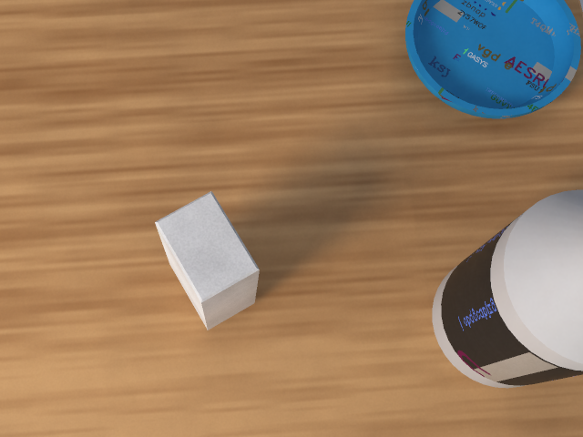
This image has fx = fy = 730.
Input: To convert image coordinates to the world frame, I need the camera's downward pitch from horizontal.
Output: 72°
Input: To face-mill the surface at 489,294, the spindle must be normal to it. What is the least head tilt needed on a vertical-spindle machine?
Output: 89°
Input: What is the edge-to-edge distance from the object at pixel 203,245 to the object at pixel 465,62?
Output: 122mm
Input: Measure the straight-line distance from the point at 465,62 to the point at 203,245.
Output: 177mm
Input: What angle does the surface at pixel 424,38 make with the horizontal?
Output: 0°
